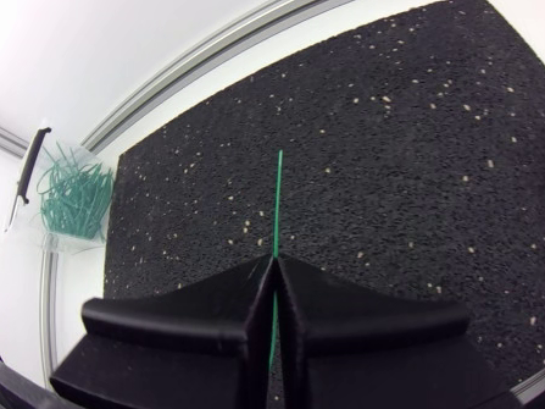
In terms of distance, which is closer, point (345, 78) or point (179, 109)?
point (345, 78)

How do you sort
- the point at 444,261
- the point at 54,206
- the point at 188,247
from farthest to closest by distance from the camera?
1. the point at 54,206
2. the point at 188,247
3. the point at 444,261

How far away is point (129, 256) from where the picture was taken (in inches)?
13.24

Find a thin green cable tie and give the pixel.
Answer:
(277, 206)

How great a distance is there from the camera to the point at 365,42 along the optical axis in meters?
0.240

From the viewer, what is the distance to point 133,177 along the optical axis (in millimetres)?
391

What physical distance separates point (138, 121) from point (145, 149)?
13.1 cm

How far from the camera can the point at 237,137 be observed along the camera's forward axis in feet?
0.954

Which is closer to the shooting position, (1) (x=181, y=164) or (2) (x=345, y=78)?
(2) (x=345, y=78)

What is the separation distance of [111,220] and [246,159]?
271 millimetres

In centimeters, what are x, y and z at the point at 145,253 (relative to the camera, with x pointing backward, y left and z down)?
(-31.8, 15.8, 6.3)

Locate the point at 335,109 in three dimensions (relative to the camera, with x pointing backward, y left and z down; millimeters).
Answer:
(-236, -57, -86)

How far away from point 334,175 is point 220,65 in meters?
0.288

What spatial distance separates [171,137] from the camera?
1.197 feet

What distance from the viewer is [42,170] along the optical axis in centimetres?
32.9

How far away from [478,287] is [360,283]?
8.5cm

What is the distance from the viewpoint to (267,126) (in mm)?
273

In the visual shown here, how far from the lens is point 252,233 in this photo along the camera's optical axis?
0.243 metres
